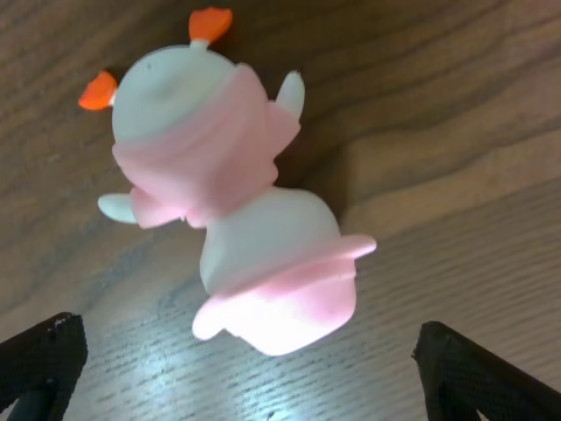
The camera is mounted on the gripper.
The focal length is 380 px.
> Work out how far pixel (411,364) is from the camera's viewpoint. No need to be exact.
~17 cm
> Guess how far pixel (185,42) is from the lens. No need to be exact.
~14 cm
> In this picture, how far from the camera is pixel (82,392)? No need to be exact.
~16 cm
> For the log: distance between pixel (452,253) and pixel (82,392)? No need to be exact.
~17 cm
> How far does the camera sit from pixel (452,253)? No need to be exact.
~17 cm
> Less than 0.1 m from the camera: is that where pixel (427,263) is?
no
